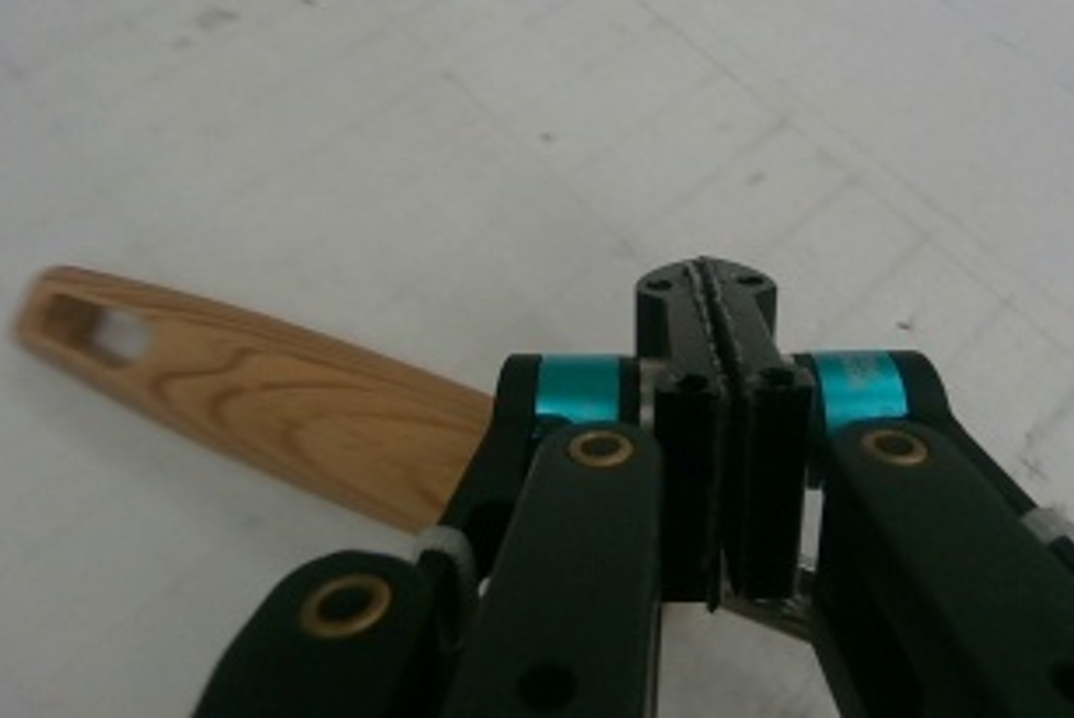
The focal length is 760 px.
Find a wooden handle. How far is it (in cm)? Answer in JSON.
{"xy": [334, 415], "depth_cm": 10.5}
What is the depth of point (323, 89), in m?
0.162
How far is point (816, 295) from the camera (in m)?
0.144
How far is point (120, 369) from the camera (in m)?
0.126
